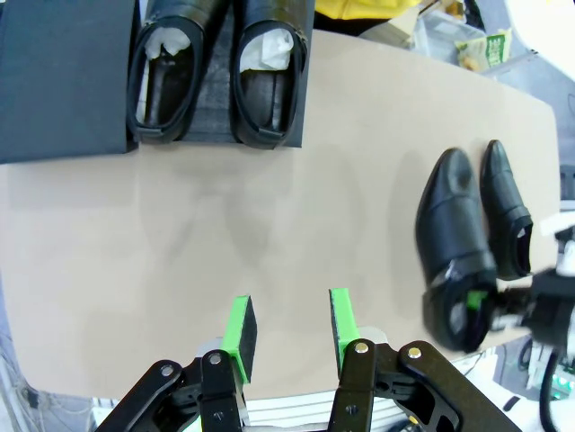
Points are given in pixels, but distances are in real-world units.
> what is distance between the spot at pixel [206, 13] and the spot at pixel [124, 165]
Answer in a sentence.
I get 24.1cm.
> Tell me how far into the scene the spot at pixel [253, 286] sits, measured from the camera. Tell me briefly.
Roughly 46.6cm from the viewpoint.
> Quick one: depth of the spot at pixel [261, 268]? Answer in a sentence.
I'd say 46.8cm.
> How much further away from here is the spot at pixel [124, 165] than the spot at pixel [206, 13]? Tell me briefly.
Roughly 13.9cm farther from the camera.
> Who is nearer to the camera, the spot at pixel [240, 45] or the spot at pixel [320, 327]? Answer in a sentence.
The spot at pixel [240, 45] is closer.
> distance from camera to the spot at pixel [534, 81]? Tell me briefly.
146.8cm.
